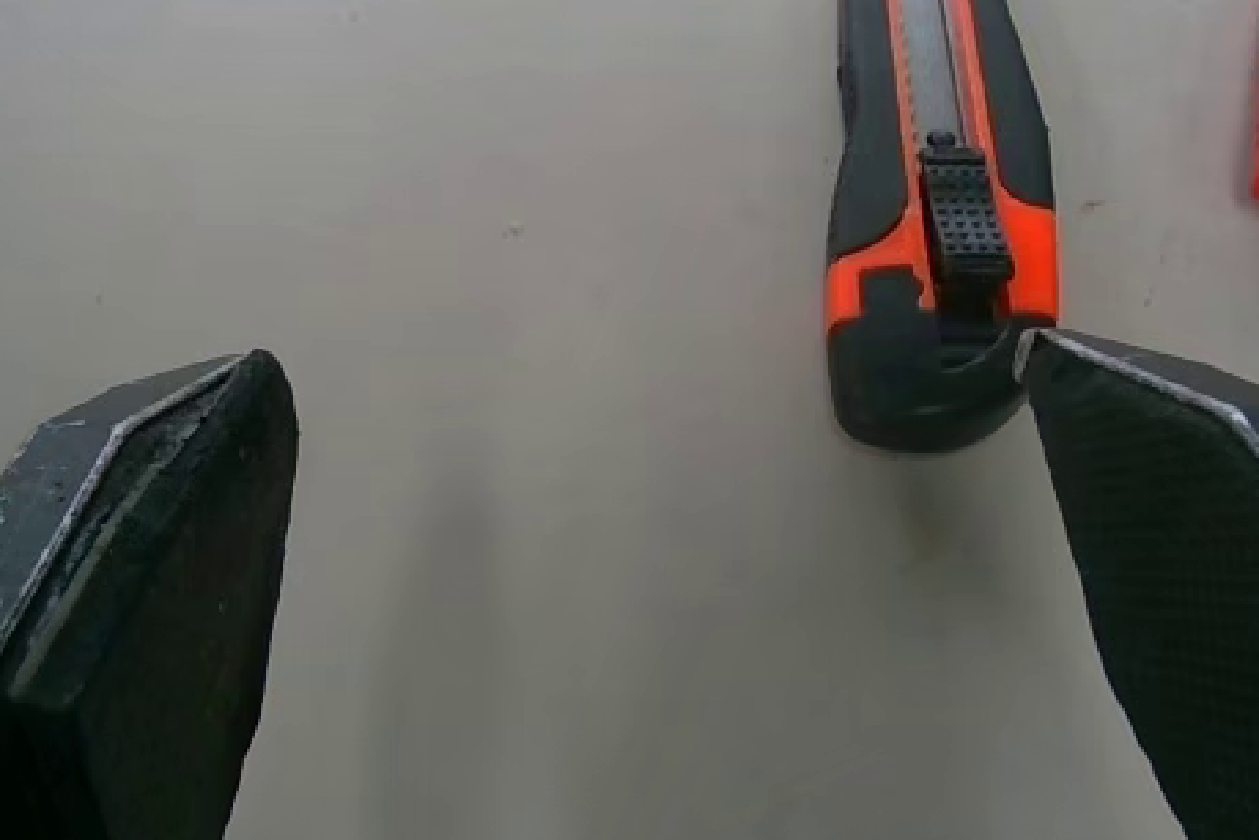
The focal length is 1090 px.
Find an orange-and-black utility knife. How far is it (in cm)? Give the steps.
Location: (944, 220)
Opposite edges: (846, 138), (1046, 138)
Apparent span = 1046 - 846 = 200 px
True span ≈ 3.1 cm
Distance from the camera = focal length * true span / apparent span = 1090 * 3.1 / 200 = 16.9 cm
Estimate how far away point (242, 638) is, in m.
0.08
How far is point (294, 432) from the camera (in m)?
0.10
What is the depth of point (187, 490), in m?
0.07
